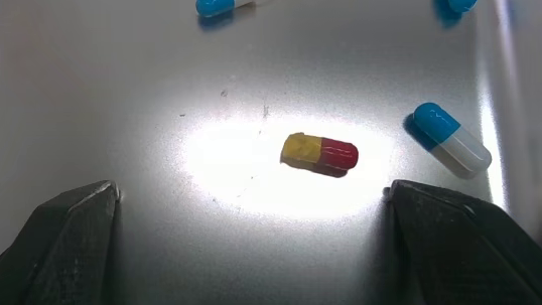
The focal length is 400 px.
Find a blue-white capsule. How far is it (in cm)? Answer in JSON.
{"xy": [433, 120], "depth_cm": 10.6}
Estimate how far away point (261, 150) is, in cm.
11.3
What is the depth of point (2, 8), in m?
0.133
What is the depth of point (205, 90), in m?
0.119
